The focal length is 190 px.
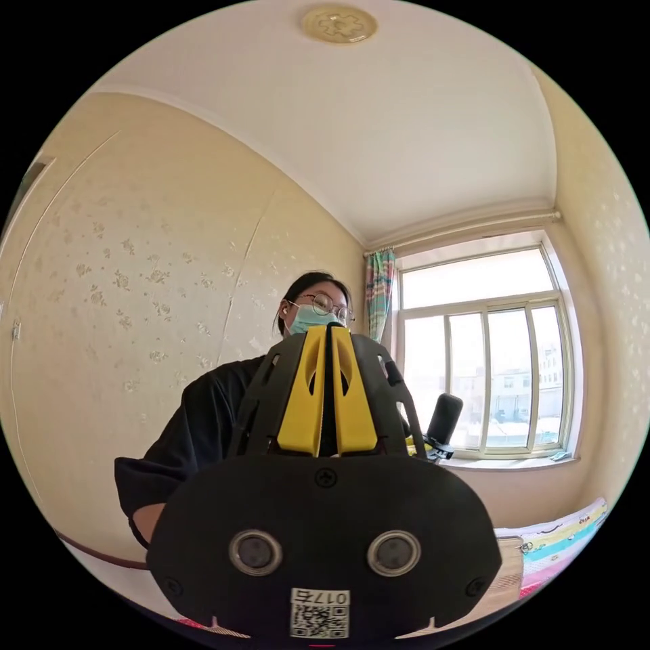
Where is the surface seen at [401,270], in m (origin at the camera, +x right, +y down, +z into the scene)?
(0.894, -0.695, 1.939)

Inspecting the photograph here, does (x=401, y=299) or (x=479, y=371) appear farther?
(x=401, y=299)

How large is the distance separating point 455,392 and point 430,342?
520mm

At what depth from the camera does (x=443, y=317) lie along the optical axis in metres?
1.585

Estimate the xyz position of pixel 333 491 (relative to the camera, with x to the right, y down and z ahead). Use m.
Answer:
(0.003, 0.043, 0.041)

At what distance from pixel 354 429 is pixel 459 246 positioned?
6.783 feet

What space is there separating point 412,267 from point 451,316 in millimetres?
691

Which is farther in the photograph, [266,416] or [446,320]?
[446,320]

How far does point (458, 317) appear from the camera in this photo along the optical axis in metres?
1.507

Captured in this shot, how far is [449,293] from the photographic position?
5.270 ft

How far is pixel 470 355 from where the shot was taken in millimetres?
1372

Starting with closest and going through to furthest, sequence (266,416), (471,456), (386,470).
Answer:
1. (386,470)
2. (266,416)
3. (471,456)

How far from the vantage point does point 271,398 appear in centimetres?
7.3

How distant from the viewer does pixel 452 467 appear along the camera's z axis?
3.453ft

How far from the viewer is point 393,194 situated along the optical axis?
129.7 centimetres

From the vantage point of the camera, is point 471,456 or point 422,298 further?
point 422,298

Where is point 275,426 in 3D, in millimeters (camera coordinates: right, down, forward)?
(-17, 35, 64)

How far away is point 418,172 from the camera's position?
104.5 cm

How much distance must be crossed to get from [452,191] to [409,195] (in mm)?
399

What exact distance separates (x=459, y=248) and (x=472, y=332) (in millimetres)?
811

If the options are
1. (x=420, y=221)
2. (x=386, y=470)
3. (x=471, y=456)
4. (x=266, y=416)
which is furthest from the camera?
(x=420, y=221)

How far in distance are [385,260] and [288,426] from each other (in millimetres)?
1900

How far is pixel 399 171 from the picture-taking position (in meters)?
1.073
